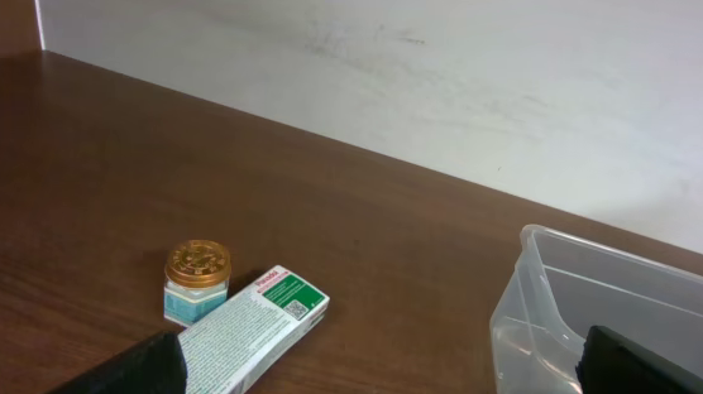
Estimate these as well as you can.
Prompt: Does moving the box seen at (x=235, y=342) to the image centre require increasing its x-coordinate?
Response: Yes

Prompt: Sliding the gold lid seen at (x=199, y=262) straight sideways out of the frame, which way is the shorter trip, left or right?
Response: Left

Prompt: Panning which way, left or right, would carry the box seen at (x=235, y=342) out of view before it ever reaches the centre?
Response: Right

